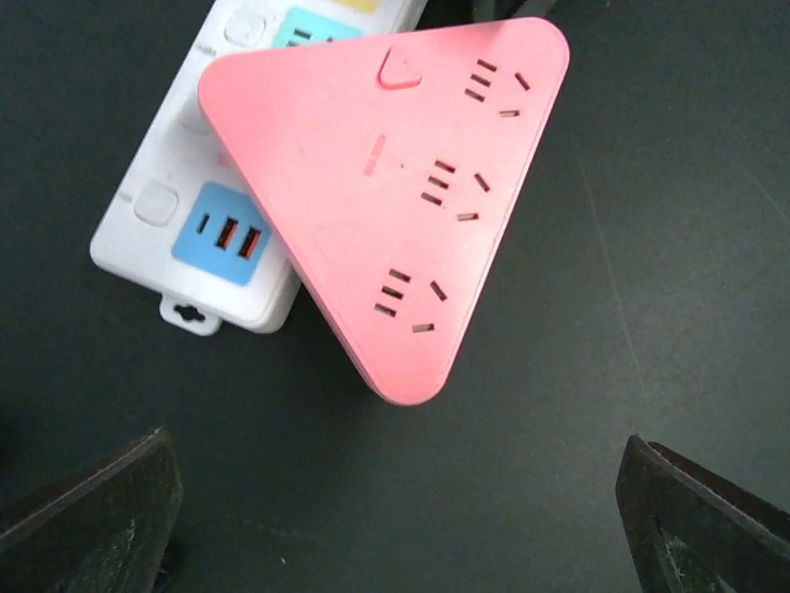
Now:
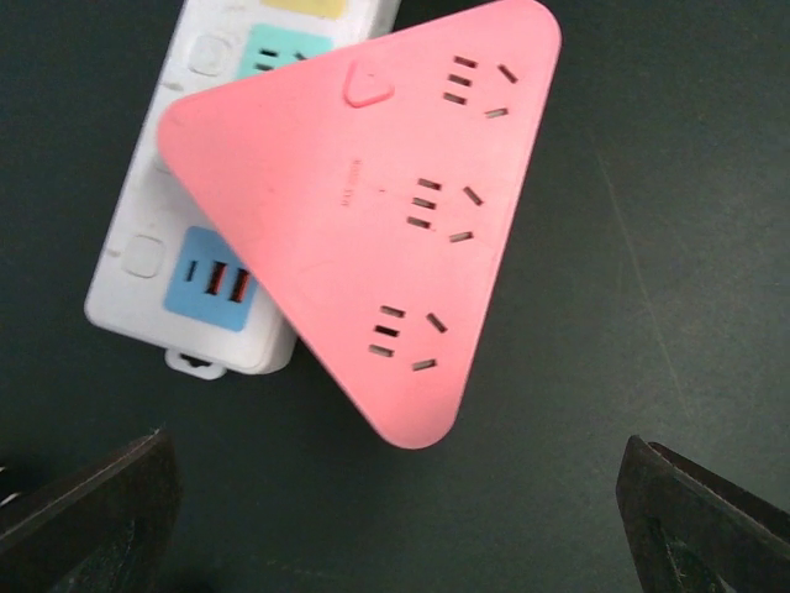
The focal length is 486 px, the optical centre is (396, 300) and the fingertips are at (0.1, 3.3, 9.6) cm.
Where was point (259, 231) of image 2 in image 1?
[285, 186]
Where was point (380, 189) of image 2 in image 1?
[400, 165]
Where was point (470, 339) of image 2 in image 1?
[467, 308]
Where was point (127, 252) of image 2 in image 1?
[140, 198]
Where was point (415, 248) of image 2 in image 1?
[426, 222]
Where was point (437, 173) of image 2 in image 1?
[453, 158]
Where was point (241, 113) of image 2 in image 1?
[282, 76]
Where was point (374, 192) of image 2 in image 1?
[395, 166]
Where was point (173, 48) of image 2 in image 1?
[211, 17]
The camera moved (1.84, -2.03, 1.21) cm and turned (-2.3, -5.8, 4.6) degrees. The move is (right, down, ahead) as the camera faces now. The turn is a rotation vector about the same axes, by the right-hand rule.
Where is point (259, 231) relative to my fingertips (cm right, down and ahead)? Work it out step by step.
In image 1: (285, 186)
Lens distortion: small
Corrected for the turn = (285, 186) rotated by (2.3, 5.8, -4.6) degrees = (325, 175)
Parallax in x = 325 − 259 = 66 px
Pixels from centre = 325 − 396 = -71 px
Depth = (focal length × move right − pixels from centre × move ahead) / parallax = (486 × 1.84 − (-71) × 1.21) / 66 = (894.24 − (-85.91)) / 66 = 980.15 / 66 = 14.9 cm
Right of the camera = (x − centre x) × depth / focal length = (259 − 396) × 14.9 / 486 = -4.2 cm
Down from the camera = (y − centre y) × depth / focal length = (231 − 300) × 14.9 / 486 = -2.1 cm
From the fingertips = (right, down, depth) − fingertips = (-4.2, -2.1, 14.9) − (0.1, 3.3, 9.6) = (-4.3, -5.4, 5.3) cm
If I closed now, would that point be between the fingertips? no
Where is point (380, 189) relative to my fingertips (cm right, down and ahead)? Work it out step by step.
In image 1: (400, 165)
Lens distortion: small
Corrected for the turn = (400, 165) rotated by (2.3, 5.8, -4.6) degrees = (438, 141)
Parallax in x = 438 − 380 = 58 px
Pixels from centre = 438 − 396 = 42 px
Depth = (focal length × move right − pixels from centre × move ahead) / parallax = (486 × 1.84 − 42 × 1.21) / 58 = (894.24 − 50.82) / 58 = 843.42 / 58 = 14.5 cm
Right of the camera = (x − centre x) × depth / focal length = (380 − 396) × 14.5 / 486 = -0.5 cm
Down from the camera = (y − centre y) × depth / focal length = (189 − 300) × 14.5 / 486 = -3.3 cm
From the fingertips = (right, down, depth) − fingertips = (-0.5, -3.3, 14.5) − (0.1, 3.3, 9.6) = (-0.6, -6.6, 4.9) cm
If I closed now, would that point be between the fingertips? no
